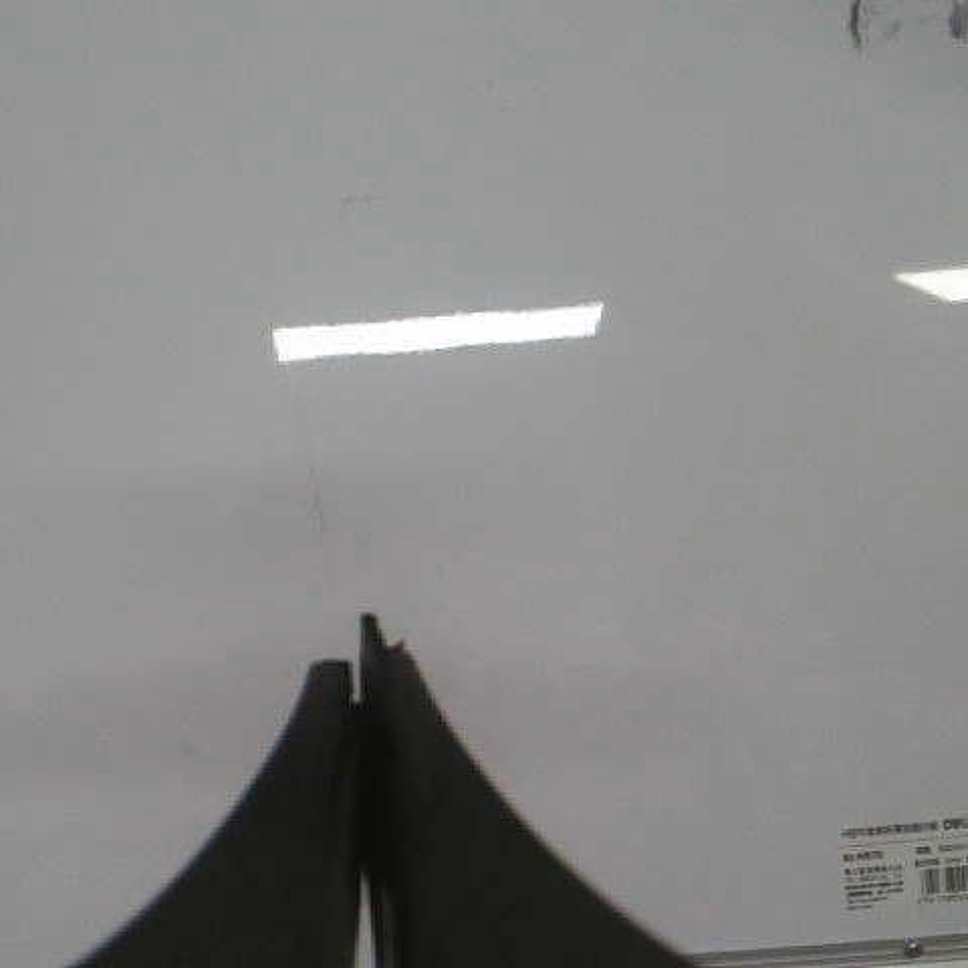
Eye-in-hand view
How far does the TCP still need to travel forward to reach the level of the small printed label located at [916, 864]?

In the pointing direction, the distance still to close between the jaws and the small printed label located at [916, 864] is 15.7 cm.

What's the planar correction from the current tool axis to the board located at [13, 202]?

Depth aside, aligning with the board located at [13, 202] needs a move of 11.3 cm left and 3.6 cm up.

Operator here: in the gripper camera, should I jog up or down to aim at the small printed label located at [916, 864]?

In my own camera frame, to point at the small printed label located at [916, 864] I have to go down.

